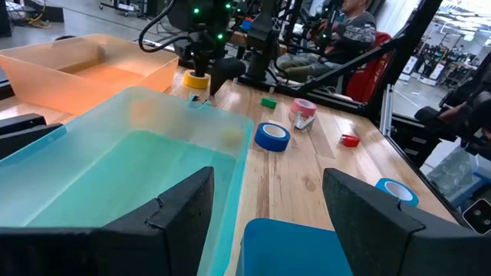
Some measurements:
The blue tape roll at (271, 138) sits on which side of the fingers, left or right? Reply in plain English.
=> Relative to the end effector, the blue tape roll at (271, 138) falls on the right.
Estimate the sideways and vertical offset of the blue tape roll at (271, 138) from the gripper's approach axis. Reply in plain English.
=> To line the gripper up with the blue tape roll at (271, 138) in its own frame, it should move 3.0 centimetres right and 8.2 centimetres down.
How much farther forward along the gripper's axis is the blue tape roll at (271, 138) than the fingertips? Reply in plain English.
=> Measured along the approach axis, the fingertips are short of the blue tape roll at (271, 138) by 29.2 centimetres.
